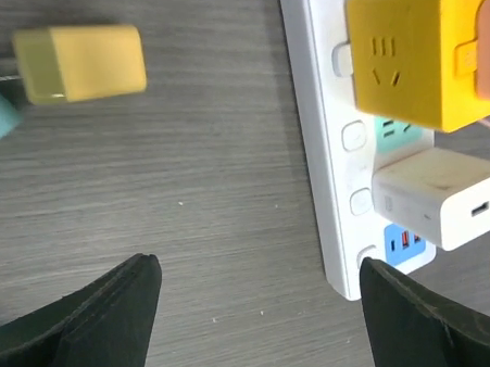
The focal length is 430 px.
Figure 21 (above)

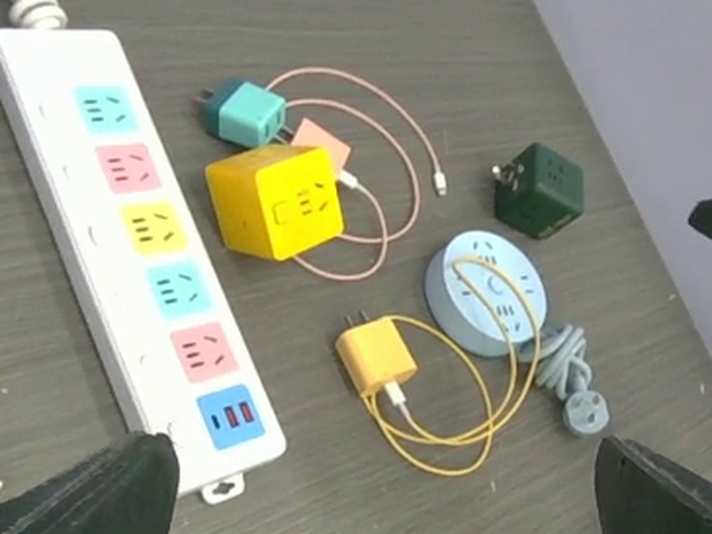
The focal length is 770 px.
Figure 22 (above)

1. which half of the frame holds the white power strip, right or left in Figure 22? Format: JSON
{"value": "left"}
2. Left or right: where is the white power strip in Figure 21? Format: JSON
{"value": "right"}
